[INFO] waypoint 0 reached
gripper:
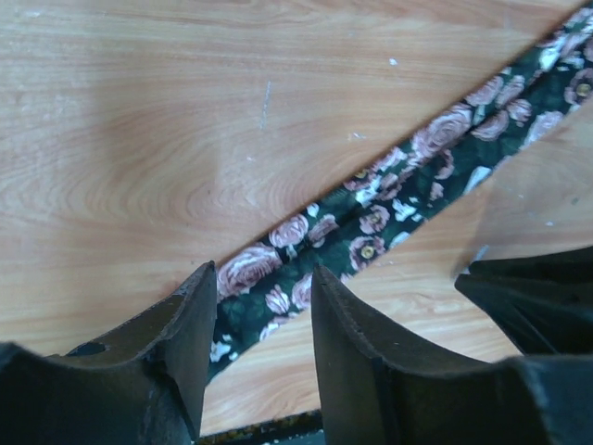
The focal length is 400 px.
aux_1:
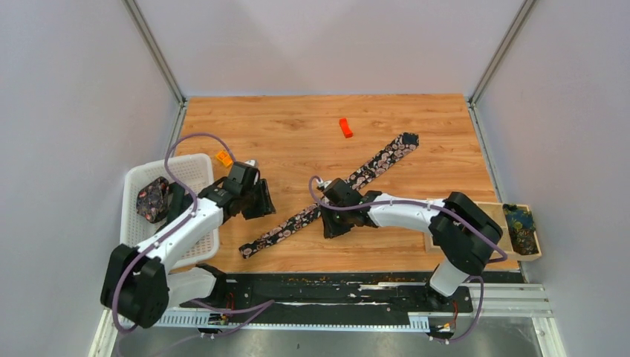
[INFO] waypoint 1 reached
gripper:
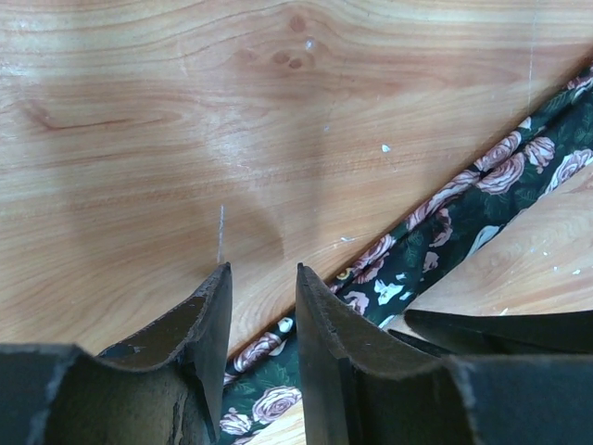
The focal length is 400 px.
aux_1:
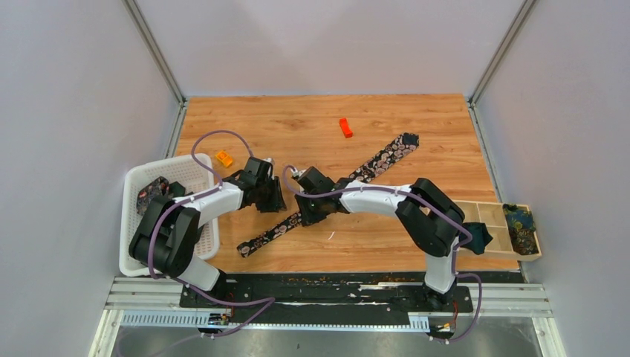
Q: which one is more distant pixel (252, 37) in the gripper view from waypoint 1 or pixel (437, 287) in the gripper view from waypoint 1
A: Between pixel (252, 37) in the gripper view from waypoint 1 and pixel (437, 287) in the gripper view from waypoint 1, the more distant from the lens is pixel (437, 287) in the gripper view from waypoint 1.
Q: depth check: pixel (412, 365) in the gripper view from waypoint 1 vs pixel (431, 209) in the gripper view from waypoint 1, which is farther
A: When pixel (412, 365) in the gripper view from waypoint 1 and pixel (431, 209) in the gripper view from waypoint 1 are compared by camera distance, the farther is pixel (431, 209) in the gripper view from waypoint 1.
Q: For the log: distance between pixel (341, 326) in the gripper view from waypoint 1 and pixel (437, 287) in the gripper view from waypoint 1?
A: Pixel (437, 287) in the gripper view from waypoint 1 lies at a distance from pixel (341, 326) in the gripper view from waypoint 1 of about 13.8 centimetres.
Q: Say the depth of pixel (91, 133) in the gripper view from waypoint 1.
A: Looking through the camera, pixel (91, 133) in the gripper view from waypoint 1 is about 10.9 centimetres away.
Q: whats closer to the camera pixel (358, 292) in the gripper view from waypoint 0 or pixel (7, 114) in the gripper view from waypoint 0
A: Looking at pixel (358, 292) in the gripper view from waypoint 0 and pixel (7, 114) in the gripper view from waypoint 0, what sits nearer the lens is pixel (7, 114) in the gripper view from waypoint 0.
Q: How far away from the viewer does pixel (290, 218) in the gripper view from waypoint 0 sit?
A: Pixel (290, 218) in the gripper view from waypoint 0 appears at a camera distance of 21.8 centimetres.
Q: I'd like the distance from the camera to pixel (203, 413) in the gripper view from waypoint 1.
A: In camera coordinates, pixel (203, 413) in the gripper view from waypoint 1 has a depth of 7.2 centimetres.
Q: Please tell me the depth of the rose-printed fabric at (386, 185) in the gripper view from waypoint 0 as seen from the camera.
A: The rose-printed fabric at (386, 185) in the gripper view from waypoint 0 lies at roughly 23.1 centimetres from the camera.
